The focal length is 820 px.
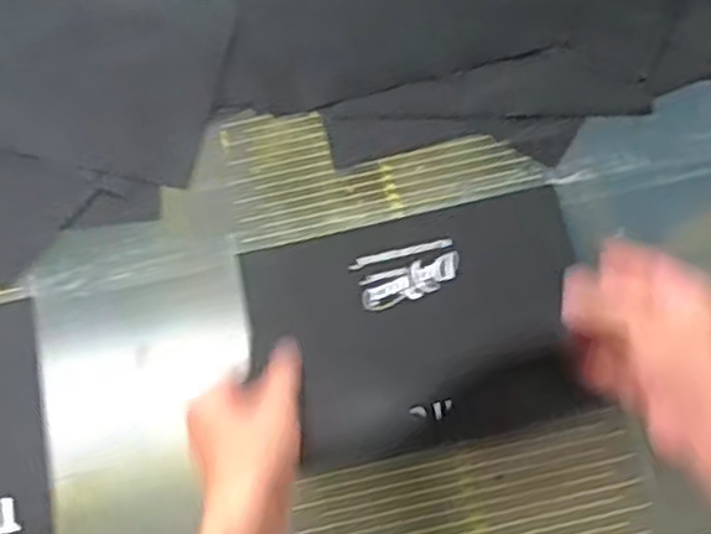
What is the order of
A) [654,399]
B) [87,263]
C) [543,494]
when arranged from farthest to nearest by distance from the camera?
[87,263], [543,494], [654,399]

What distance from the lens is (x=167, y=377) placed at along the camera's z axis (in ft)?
2.346

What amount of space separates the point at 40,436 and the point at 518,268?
441 mm

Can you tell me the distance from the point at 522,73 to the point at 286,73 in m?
0.226

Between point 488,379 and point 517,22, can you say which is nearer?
point 488,379

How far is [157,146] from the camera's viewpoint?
77.8 centimetres

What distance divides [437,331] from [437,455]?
106mm

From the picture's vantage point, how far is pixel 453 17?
2.610ft

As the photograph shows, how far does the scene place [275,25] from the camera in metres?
0.806

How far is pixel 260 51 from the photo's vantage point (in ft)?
2.627

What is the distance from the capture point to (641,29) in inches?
31.11

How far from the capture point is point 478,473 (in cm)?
68.0

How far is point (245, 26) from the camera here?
0.807 metres

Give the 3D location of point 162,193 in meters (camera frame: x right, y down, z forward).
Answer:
(-0.180, -0.068, 0.765)

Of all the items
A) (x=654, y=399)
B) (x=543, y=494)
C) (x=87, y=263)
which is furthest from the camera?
(x=87, y=263)

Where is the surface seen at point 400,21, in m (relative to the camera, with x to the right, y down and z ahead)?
(0.044, -0.240, 0.801)

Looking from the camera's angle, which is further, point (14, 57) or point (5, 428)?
point (14, 57)

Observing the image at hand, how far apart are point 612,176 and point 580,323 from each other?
11.46 inches

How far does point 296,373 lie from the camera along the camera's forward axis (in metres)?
0.543

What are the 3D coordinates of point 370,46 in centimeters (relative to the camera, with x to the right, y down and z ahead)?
(1.5, -21.5, 79.9)

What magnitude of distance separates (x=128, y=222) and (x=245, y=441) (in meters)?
0.340

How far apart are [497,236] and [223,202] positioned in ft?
0.827

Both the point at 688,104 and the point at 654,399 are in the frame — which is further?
the point at 688,104
